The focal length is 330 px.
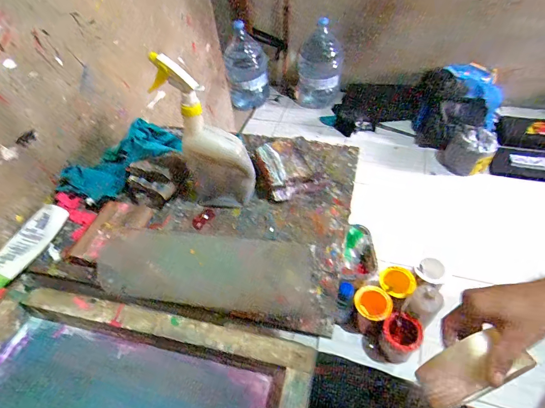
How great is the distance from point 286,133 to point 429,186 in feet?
2.676

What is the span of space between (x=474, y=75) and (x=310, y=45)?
773 mm

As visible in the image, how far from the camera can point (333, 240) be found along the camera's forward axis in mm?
555

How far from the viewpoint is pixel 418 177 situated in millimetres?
1475

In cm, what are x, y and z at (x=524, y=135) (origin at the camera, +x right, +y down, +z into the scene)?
(109.8, -29.6, 142.8)

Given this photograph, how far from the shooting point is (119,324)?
0.446 metres

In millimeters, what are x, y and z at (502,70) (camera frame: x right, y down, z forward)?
(1072, -622, 1526)

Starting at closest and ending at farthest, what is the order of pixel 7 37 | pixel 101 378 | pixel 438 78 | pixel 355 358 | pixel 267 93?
pixel 101 378
pixel 7 37
pixel 355 358
pixel 438 78
pixel 267 93

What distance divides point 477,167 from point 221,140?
49.78 inches

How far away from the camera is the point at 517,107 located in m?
1.549

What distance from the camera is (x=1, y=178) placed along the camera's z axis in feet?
1.812

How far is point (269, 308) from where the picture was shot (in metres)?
0.479

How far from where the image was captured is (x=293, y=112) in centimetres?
186.9

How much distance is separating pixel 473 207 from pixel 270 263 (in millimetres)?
1363

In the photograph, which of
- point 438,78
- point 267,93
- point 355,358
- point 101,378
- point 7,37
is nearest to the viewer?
point 101,378

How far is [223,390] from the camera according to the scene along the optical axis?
1.385ft

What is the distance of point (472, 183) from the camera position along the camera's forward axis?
1.444 meters

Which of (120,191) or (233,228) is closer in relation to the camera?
(233,228)

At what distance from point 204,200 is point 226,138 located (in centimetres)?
14.7

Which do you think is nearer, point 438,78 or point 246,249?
point 246,249

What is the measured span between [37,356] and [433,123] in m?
1.661

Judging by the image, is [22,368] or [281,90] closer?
[22,368]

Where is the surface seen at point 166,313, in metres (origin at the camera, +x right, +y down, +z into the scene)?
(-0.146, 0.151, 0.453)
